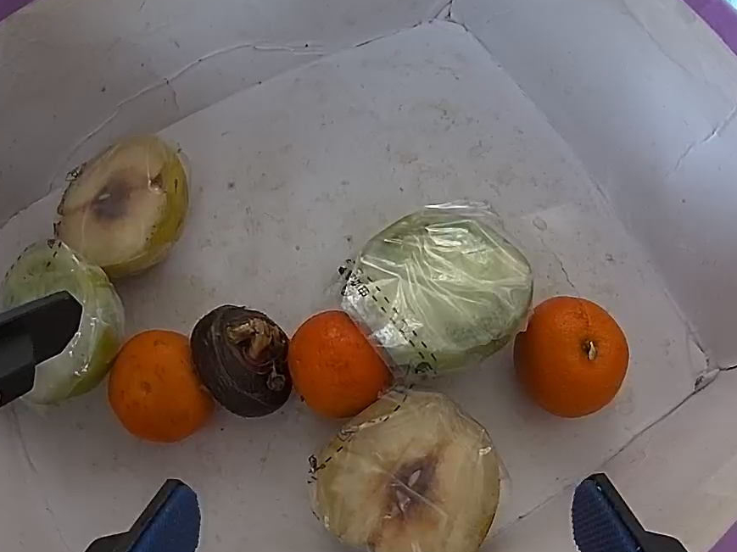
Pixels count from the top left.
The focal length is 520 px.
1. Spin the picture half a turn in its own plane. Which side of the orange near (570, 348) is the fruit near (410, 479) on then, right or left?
right
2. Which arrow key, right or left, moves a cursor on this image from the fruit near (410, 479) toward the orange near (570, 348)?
right
